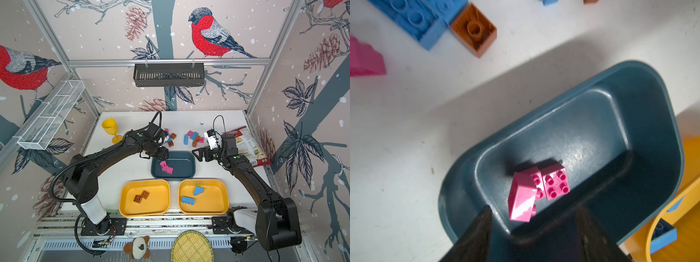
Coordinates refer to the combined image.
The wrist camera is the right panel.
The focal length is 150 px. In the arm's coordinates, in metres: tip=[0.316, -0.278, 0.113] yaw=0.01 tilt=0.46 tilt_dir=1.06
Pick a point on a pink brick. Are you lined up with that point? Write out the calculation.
Pink brick: at (522, 201)
Spot straight below the gripper: (520, 181)
Offset right in the picture ~ 0.001 m
Offset up in the picture ~ -0.015 m
Picture right, in the arm's axes = (cos(yaw), sin(yaw)) = (cos(0.01), sin(0.01)) = (1.000, 0.010)
Picture up, in the arm's axes = (-sin(yaw), cos(yaw)) = (-0.010, 1.000)
Move = offset right * picture right + offset up * picture up = 0.001 * (1.000, 0.010) + (-0.015) * (-0.010, 1.000) = (0.001, -0.015) m
Target = tip + move = (0.316, -0.278) + (0.001, -0.015) = (0.317, -0.293) m
Length of the move = sqrt(0.001**2 + (-0.015)**2) = 0.015 m
Lined up (within 0.02 m)? 0.015 < 0.02, so yes
